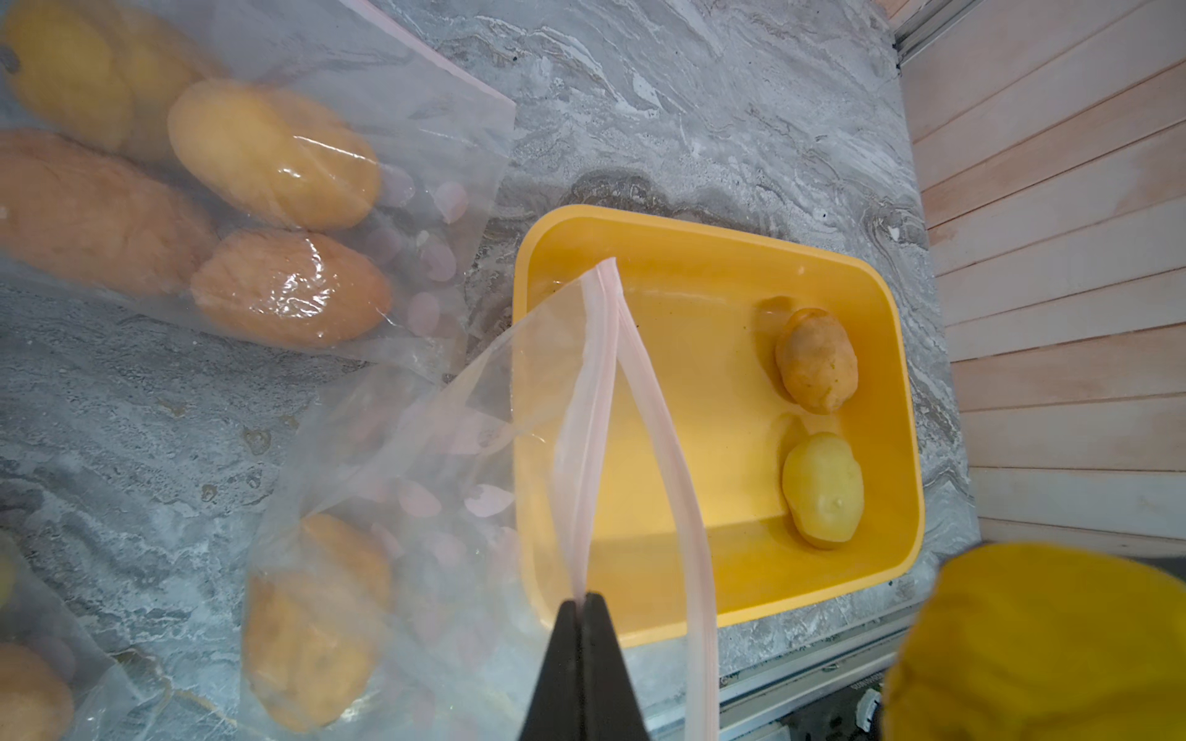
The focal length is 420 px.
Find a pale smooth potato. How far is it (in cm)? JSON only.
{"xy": [261, 142], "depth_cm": 18.7}
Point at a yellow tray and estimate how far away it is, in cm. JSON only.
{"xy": [714, 284], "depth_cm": 36.5}
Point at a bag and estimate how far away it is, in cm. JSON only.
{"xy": [257, 186], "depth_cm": 19.0}
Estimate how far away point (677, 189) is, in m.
0.380
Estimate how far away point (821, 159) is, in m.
0.468
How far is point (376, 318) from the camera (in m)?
0.236
